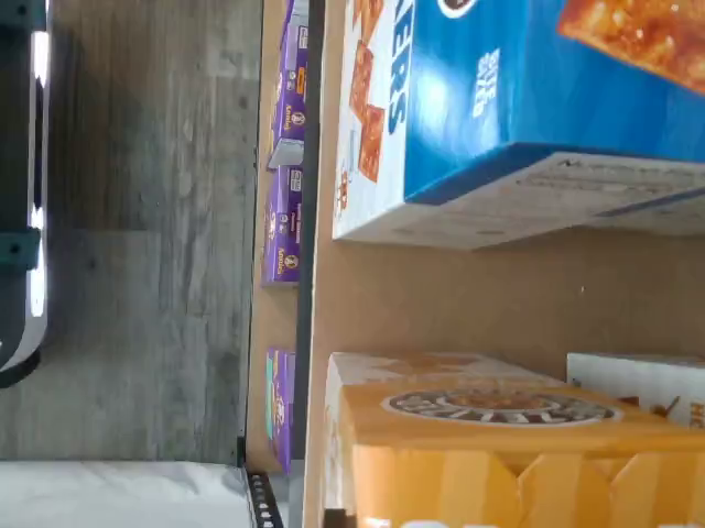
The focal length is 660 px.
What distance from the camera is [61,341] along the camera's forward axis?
987 mm

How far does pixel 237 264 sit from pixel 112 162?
0.788 ft

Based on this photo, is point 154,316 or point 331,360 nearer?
point 331,360

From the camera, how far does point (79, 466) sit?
953mm

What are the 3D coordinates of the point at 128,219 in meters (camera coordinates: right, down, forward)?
(-0.355, -0.086, 1.014)

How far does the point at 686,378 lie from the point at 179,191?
2.921 feet

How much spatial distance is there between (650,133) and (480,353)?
0.23 m

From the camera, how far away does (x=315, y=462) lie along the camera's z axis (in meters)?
0.33

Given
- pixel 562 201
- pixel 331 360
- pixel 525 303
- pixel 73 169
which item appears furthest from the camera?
pixel 73 169

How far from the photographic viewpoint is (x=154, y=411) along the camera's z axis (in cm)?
101.2

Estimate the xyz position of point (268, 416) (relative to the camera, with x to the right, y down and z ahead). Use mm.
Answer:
(-132, 197, 934)

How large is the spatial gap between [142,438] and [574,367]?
2.681 ft

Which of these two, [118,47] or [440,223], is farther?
[118,47]

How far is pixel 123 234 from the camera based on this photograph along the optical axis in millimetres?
1012

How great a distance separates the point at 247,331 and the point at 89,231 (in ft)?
0.91

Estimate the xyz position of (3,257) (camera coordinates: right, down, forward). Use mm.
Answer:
(-345, -17, 645)

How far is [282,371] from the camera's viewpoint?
81.1 cm

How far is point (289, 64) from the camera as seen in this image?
79.8 centimetres

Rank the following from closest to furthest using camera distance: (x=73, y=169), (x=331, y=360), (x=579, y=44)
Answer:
(x=579, y=44) → (x=331, y=360) → (x=73, y=169)

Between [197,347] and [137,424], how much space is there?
0.14m

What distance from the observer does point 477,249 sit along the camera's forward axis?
13.75 inches

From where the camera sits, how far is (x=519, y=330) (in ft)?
1.15

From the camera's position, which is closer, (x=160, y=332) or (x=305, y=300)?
(x=305, y=300)
